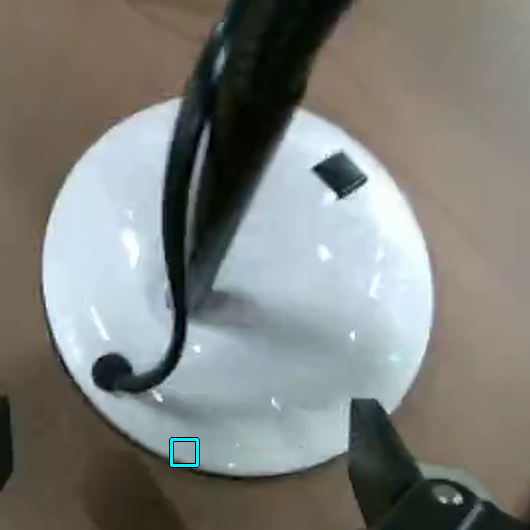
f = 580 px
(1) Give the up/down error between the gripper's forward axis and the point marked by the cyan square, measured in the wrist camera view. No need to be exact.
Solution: In the gripper frame, the vertical correction needed to align with the point marked by the cyan square is 2 cm down.
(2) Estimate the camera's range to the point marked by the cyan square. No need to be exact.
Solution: From where the picture was taken, the point marked by the cyan square is about 18 cm away.
